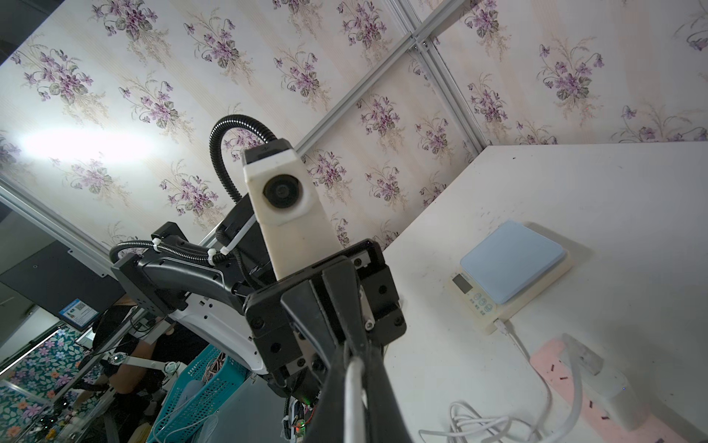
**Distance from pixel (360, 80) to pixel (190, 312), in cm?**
about 65.4 cm

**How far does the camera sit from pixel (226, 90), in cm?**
about 65.1 cm

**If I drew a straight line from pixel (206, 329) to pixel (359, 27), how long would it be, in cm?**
about 76.5 cm

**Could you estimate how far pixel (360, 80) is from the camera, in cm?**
about 70.1 cm

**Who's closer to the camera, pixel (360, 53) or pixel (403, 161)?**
pixel (360, 53)

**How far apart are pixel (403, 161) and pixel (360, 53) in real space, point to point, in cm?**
about 31.7 cm

